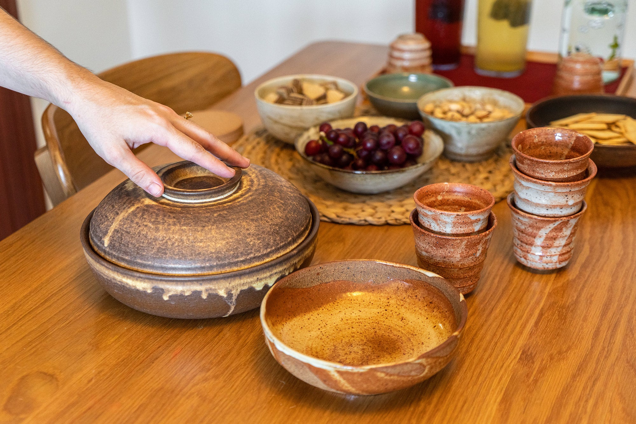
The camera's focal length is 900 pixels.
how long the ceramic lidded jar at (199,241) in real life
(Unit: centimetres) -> 22.7
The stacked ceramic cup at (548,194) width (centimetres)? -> 7.6
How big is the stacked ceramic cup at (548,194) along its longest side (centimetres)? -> 14.8
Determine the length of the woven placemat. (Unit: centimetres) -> 36.5
